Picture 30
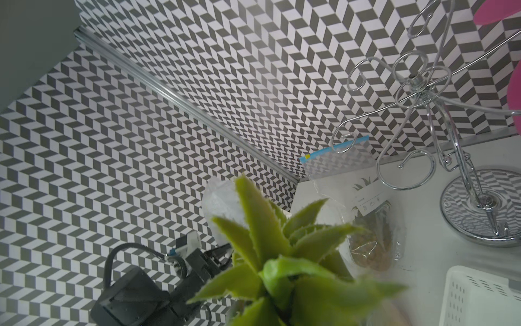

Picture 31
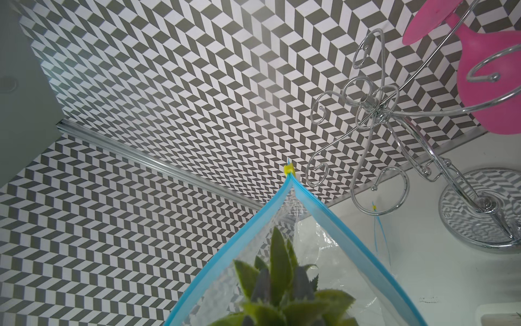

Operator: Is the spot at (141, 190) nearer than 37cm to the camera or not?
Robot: no
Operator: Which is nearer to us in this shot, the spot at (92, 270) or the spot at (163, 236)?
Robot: spot at (92, 270)
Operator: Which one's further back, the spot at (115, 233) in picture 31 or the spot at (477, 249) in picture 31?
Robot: spot at (115, 233) in picture 31
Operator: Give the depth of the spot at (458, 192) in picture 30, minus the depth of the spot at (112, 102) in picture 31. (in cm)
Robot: -15.6
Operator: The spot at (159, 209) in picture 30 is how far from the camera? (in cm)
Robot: 63.3
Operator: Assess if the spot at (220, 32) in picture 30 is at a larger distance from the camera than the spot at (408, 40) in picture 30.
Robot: yes
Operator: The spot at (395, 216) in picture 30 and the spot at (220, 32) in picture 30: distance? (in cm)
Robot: 60.4
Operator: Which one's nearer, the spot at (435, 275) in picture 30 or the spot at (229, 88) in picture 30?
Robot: spot at (435, 275) in picture 30
